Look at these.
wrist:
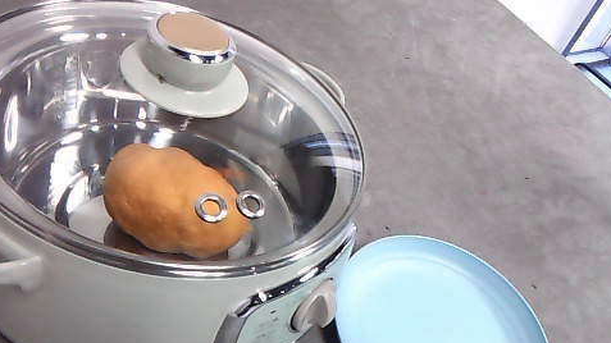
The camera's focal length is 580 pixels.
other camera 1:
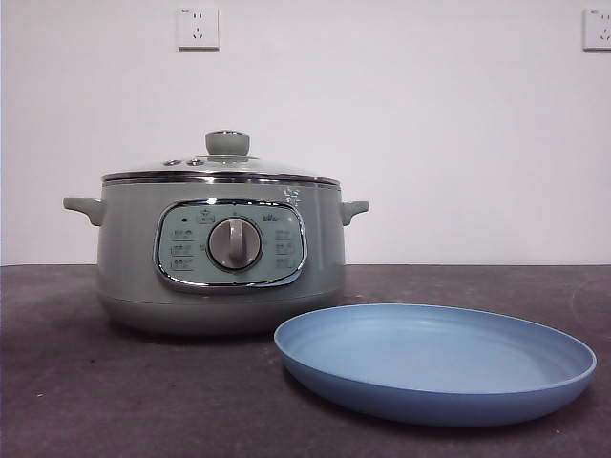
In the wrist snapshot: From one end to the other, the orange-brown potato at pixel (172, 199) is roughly 90 millimeters.
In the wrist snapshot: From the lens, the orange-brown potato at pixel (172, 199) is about 351 millimeters away.
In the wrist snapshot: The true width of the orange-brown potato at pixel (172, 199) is 64 millimeters.
